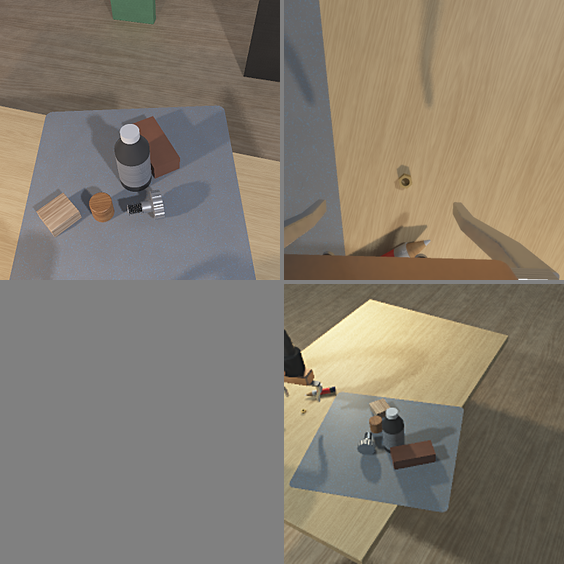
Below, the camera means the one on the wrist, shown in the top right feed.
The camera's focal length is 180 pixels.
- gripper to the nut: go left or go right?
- Right
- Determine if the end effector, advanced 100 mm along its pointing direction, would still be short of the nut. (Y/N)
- N
